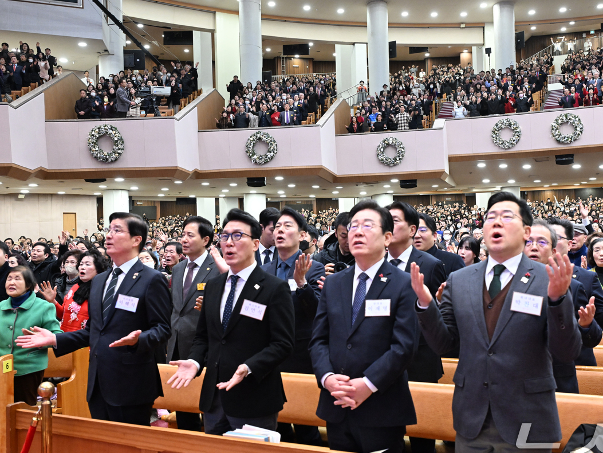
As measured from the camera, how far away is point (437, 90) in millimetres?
17266

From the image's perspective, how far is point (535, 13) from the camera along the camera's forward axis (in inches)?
868

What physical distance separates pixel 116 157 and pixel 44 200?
7200 millimetres

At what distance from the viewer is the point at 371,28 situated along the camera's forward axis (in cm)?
2016

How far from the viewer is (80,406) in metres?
4.01

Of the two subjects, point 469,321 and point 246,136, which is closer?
point 469,321

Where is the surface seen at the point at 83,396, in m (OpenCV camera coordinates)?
(-1.54, 1.21, 4.08)

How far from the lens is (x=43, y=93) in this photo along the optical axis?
13.2m

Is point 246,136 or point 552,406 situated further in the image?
point 246,136

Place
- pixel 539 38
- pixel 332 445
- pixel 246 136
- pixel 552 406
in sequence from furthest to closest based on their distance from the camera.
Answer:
pixel 539 38 → pixel 246 136 → pixel 332 445 → pixel 552 406

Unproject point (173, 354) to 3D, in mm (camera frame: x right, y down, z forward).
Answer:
(-930, 932, 4137)

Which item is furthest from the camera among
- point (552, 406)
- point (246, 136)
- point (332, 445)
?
point (246, 136)

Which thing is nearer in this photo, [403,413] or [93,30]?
[403,413]

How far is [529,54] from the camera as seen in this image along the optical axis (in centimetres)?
2757

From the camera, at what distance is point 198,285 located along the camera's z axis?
3893 millimetres

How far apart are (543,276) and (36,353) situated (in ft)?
11.0

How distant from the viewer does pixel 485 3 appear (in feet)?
69.3

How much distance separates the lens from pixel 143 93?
14189mm

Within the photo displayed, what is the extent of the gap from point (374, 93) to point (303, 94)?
345cm

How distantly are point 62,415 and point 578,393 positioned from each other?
2476 mm

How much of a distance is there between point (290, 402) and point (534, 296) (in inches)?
68.8

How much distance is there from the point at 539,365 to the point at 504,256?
1.37ft

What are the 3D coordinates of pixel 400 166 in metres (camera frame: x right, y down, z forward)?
(2.64, -1.59, 14.87)
